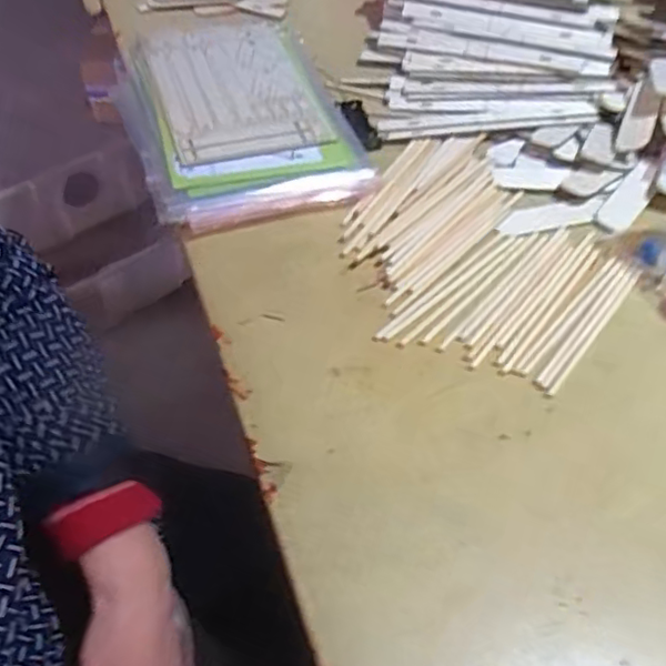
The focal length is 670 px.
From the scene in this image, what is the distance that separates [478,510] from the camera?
1.266 feet

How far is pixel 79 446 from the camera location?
39.4cm

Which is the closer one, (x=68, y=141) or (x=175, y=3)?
(x=175, y=3)

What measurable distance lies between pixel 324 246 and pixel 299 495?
0.208 metres

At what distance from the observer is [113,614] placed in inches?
15.03

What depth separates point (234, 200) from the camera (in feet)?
1.695

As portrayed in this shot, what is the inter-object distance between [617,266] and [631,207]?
70 mm

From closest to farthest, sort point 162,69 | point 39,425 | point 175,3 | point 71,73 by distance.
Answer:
point 39,425, point 162,69, point 175,3, point 71,73

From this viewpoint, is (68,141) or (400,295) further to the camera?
(68,141)

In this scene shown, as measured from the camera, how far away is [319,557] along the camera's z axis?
0.365 meters

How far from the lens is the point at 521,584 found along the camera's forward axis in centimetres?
35.9

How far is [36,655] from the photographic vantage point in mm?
410

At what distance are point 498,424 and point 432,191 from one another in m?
0.216

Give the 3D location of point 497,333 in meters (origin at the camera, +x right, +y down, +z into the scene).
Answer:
(0.113, 0.000, 0.462)

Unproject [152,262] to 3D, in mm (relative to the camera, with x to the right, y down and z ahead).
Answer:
(-346, -135, 1289)

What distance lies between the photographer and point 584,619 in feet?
1.138

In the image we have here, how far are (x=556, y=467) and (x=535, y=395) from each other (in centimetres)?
5.2

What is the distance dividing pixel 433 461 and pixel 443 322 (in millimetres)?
106

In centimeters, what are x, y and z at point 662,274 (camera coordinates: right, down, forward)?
(24.2, -4.3, 49.5)

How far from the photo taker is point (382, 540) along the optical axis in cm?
37.3

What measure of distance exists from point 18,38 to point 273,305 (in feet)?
5.614

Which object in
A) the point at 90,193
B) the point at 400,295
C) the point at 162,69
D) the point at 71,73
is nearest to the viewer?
the point at 400,295

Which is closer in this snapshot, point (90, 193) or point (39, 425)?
point (39, 425)
